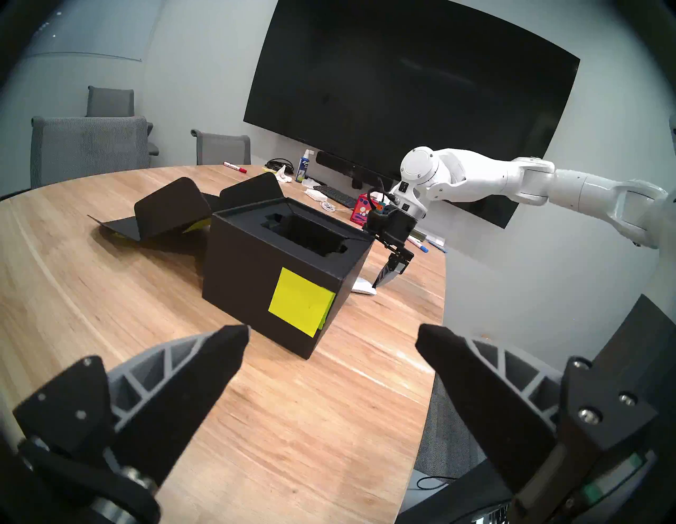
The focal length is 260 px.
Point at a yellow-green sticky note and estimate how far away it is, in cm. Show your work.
Pixel: (302, 307)
Opposite edges: (274, 290), (326, 316)
Span in the image = sqrt((326 - 274)^2 + (316 - 290)^2) = 58 px
Physical span ≈ 8.1 cm
Distance from the camera = focal length * physical span / span in the image = 260 * 8.1 / 58 = 36.3 cm
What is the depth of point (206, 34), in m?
1.527
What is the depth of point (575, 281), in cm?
128.6
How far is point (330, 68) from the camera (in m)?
1.296
